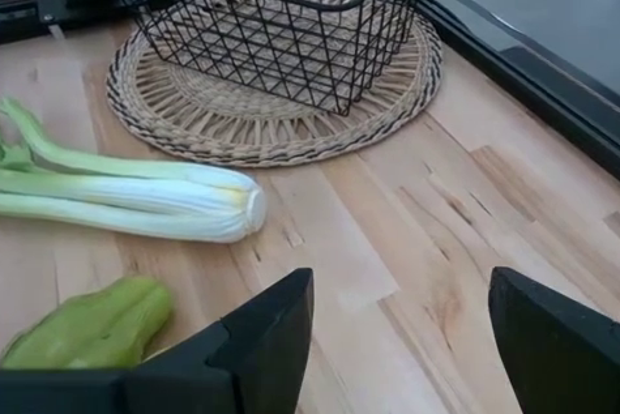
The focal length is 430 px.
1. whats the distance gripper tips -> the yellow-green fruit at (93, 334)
about 206 millimetres
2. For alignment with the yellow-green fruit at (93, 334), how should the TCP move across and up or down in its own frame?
left by 160 millimetres and down by 88 millimetres
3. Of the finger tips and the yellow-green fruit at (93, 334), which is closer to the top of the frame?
the finger tips
